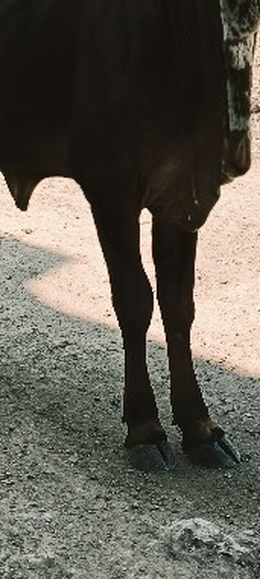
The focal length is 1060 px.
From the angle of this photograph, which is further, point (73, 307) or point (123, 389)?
point (73, 307)

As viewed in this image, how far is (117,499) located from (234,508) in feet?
1.03

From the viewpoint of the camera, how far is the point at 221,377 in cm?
383

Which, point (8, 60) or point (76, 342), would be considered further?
point (76, 342)

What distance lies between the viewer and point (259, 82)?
8.34m

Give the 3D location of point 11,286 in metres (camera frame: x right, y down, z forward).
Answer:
(-0.53, -0.01, 4.79)

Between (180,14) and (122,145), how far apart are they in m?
0.38

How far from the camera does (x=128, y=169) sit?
9.32ft

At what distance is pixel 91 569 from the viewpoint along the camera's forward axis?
2.53 m

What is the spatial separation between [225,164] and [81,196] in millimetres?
3721

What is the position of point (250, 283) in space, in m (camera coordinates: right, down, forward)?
(0.54, -0.03, 4.82)

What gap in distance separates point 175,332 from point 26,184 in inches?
26.5

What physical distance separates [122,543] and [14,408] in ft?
3.14

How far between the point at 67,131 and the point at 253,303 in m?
1.77

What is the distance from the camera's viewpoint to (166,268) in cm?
321

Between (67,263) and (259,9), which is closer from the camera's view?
(259,9)

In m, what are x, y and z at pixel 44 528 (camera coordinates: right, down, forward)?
(-0.21, 0.60, 2.72)

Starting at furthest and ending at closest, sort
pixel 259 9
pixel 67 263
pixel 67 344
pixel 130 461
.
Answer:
pixel 67 263 → pixel 67 344 → pixel 130 461 → pixel 259 9

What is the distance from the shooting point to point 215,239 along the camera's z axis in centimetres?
547

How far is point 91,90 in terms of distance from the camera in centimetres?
285

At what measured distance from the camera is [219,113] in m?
2.73

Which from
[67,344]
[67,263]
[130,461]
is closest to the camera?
[130,461]

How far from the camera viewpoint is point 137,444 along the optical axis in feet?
10.2
